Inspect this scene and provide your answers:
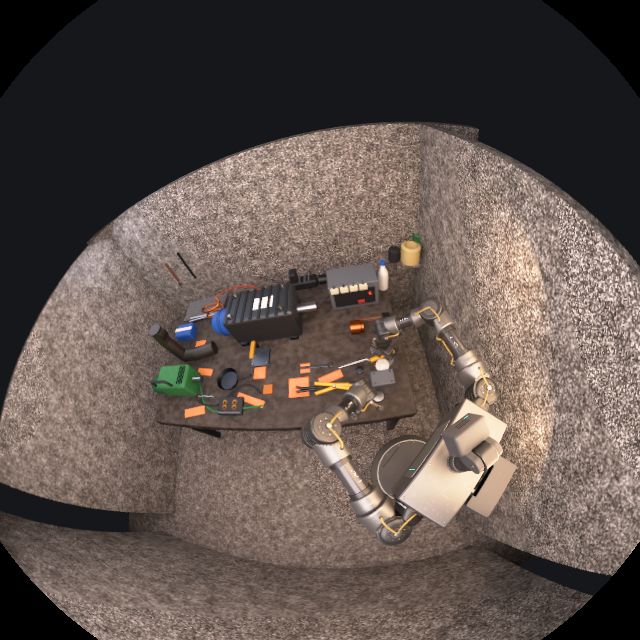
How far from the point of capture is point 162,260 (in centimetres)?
178.0

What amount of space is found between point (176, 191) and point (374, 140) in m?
1.41

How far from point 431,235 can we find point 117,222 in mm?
2553

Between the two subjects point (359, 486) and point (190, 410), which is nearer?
point (359, 486)

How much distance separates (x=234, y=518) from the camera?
1.47 meters

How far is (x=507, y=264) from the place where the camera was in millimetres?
698

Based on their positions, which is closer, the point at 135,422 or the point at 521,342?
the point at 521,342

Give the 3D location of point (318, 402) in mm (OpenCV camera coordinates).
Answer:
(-8, 459, 1249)

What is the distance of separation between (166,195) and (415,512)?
218.7cm

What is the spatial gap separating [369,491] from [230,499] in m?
1.86

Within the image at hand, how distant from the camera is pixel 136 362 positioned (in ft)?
5.57

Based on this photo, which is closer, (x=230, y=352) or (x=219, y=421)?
(x=219, y=421)

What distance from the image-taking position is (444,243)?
4.159 feet

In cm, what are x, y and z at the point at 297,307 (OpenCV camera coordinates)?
(-14.2, -7.9, 147.7)

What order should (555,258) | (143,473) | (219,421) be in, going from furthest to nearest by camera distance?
(143,473)
(219,421)
(555,258)

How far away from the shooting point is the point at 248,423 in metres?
1.24

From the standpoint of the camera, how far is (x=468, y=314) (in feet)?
3.69

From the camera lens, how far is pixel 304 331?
5.111ft

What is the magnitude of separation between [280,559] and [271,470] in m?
0.87

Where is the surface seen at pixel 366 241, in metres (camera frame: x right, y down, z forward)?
(0.375, -0.633, 1.794)

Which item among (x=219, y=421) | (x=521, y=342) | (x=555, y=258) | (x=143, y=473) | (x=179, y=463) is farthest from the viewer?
(x=179, y=463)

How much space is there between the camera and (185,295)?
2170 millimetres

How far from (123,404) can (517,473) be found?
8.839 ft
